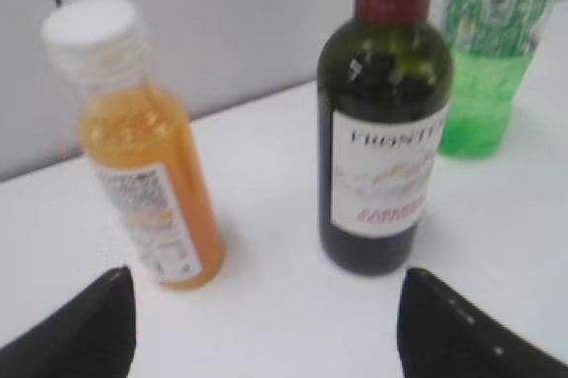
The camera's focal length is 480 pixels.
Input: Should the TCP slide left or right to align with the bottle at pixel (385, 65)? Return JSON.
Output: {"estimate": "right"}
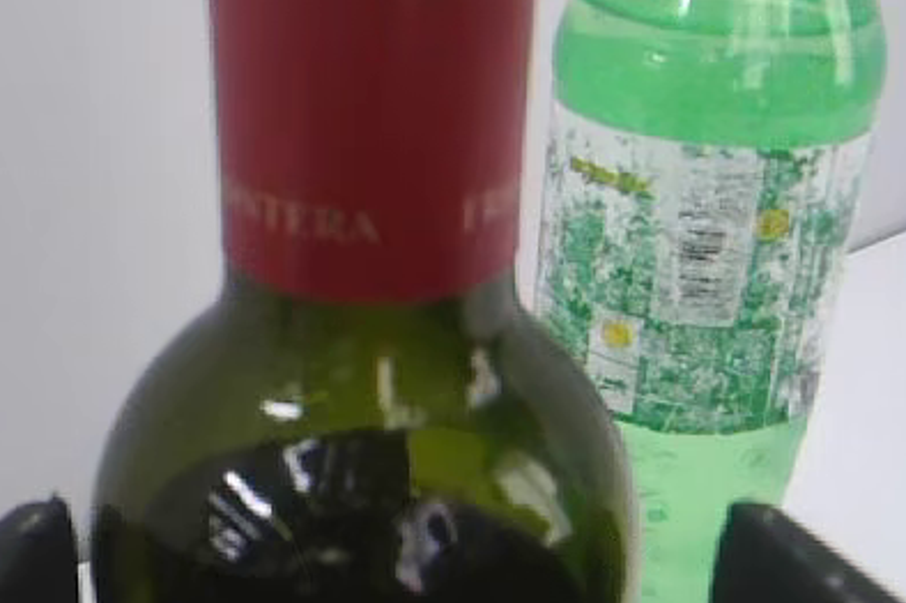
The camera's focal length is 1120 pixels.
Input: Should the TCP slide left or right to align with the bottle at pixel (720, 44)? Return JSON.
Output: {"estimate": "right"}
